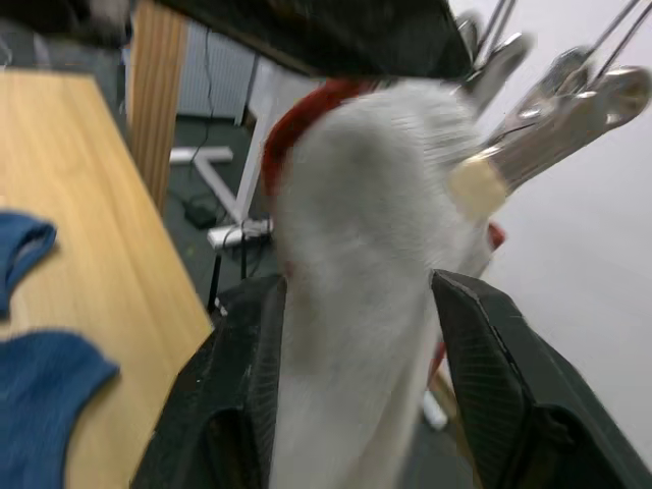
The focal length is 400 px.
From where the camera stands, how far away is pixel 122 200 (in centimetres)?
34.2

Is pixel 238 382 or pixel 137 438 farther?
pixel 137 438

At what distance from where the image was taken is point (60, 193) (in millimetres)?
324

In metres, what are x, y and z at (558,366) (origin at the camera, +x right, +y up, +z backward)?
(0.037, -0.020, -0.063)

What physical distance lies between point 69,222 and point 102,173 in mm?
75

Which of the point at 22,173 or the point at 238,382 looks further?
the point at 22,173

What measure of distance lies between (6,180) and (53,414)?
0.697ft

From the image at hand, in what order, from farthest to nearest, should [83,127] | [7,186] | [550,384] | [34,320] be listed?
1. [83,127]
2. [7,186]
3. [34,320]
4. [550,384]

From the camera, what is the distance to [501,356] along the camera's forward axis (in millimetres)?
66

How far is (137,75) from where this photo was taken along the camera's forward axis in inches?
16.01

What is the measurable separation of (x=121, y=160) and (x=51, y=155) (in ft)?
0.187

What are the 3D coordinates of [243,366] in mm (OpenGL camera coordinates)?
(-13, -20, -65)

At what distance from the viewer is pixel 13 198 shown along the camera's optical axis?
302 millimetres

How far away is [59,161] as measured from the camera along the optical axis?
0.352m

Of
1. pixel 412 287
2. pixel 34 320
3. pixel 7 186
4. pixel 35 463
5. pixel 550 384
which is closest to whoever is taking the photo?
pixel 550 384

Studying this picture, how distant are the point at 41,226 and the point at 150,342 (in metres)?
0.120

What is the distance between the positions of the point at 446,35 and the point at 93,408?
240 mm

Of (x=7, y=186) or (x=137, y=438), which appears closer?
(x=137, y=438)

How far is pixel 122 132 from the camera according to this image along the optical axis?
0.439 m

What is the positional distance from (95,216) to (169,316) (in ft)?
0.377

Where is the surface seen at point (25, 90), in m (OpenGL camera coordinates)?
(-0.319, 0.160, -0.417)

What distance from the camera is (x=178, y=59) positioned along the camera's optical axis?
423 mm

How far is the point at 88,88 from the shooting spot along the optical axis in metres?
0.470
